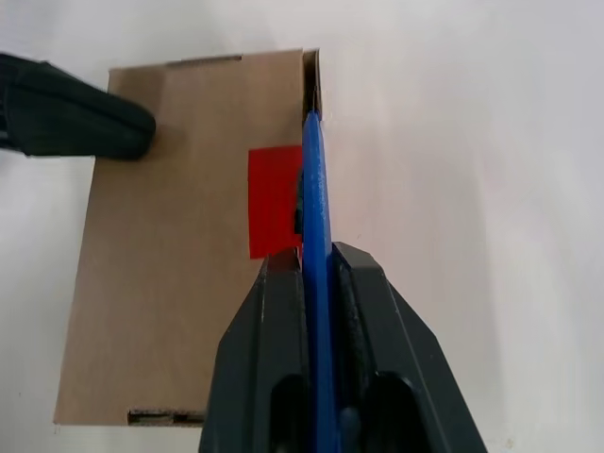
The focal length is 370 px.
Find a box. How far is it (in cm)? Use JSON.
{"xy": [166, 269], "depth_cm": 13.7}
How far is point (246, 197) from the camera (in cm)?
14.3
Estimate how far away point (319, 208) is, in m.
0.087
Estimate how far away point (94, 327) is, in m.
0.132
